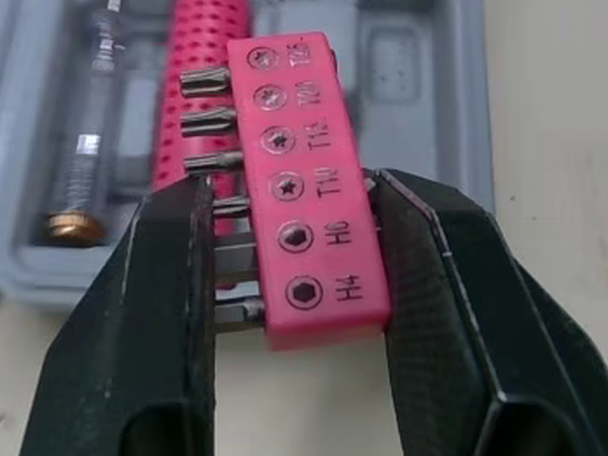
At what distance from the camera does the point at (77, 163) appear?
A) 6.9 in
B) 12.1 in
A

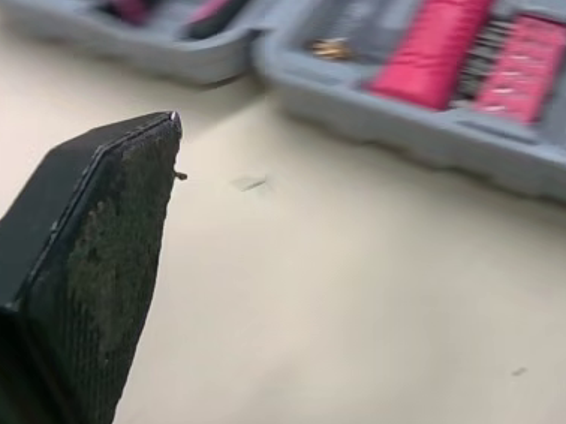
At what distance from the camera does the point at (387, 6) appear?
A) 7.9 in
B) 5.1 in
A

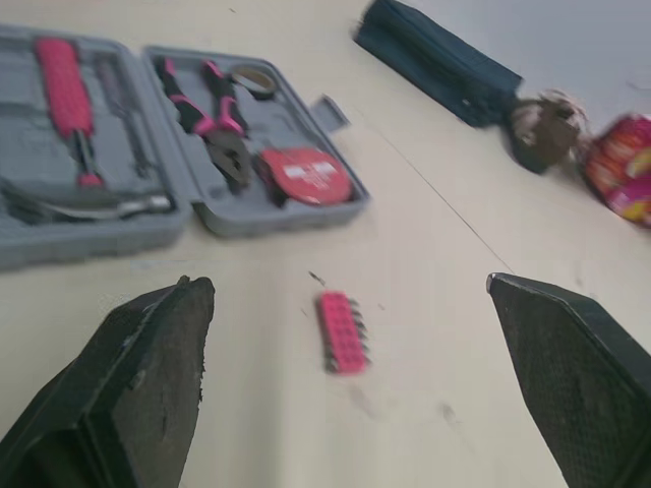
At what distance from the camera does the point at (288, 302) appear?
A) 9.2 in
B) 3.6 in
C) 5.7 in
A

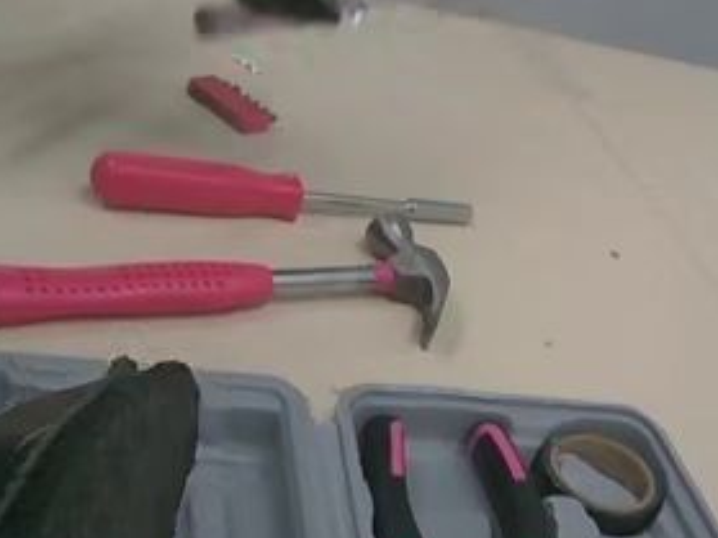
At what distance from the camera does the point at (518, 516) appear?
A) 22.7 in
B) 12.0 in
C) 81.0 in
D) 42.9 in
B

